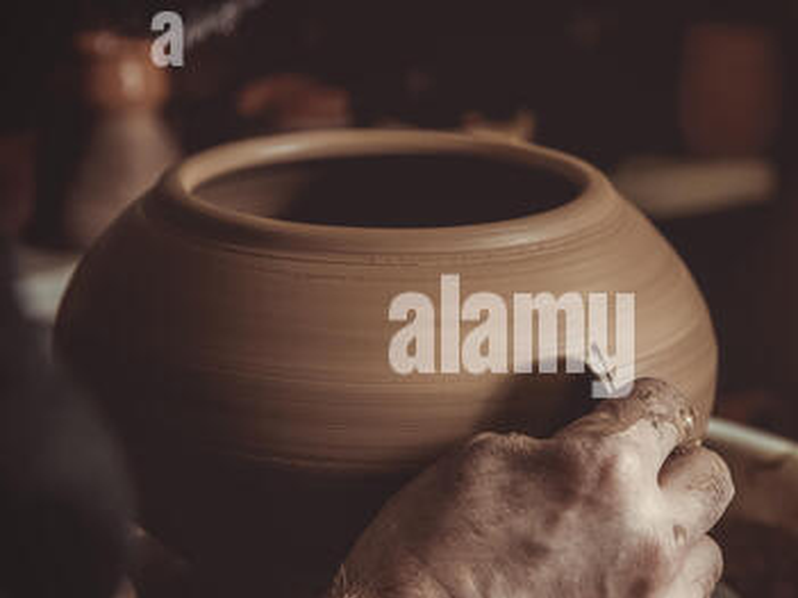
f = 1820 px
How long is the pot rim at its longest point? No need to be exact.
214 millimetres

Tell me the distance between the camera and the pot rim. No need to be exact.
776 millimetres

